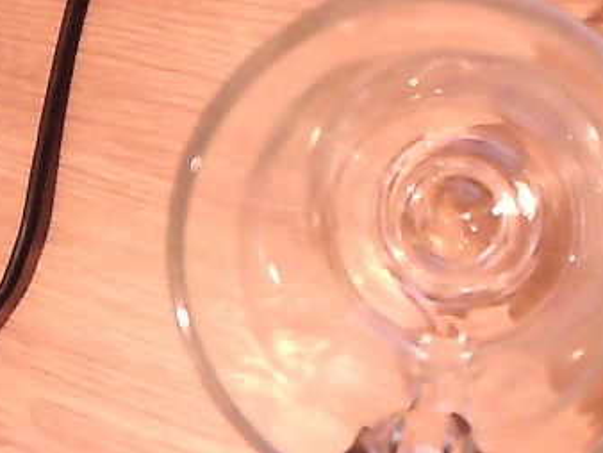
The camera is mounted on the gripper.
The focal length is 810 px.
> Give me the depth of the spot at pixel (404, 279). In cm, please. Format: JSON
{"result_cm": 21.1}
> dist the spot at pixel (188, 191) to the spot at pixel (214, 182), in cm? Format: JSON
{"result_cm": 0.8}
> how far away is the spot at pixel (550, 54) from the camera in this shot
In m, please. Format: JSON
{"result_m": 0.201}
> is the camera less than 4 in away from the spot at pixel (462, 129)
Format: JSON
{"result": false}
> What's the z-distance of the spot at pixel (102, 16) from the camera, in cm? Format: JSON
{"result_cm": 23.4}
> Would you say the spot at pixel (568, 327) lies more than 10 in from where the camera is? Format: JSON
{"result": false}
